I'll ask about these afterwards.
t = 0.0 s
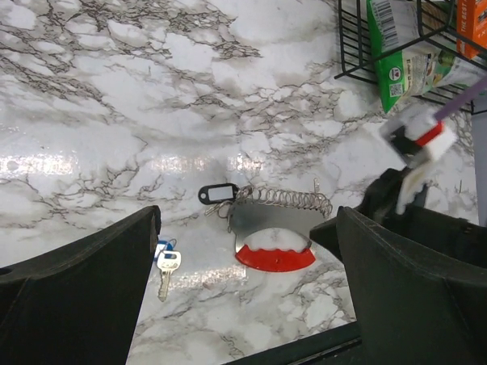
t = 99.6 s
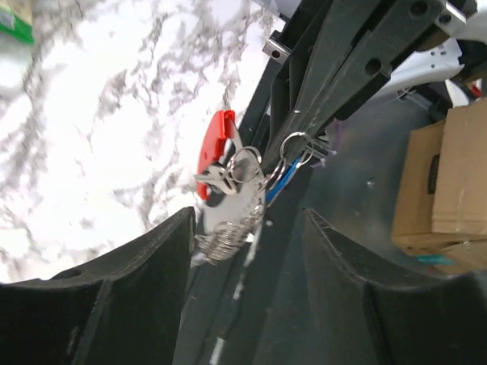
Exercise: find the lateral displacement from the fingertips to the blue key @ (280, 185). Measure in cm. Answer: 1.8 centimeters right
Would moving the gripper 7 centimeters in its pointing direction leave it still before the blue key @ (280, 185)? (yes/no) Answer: No
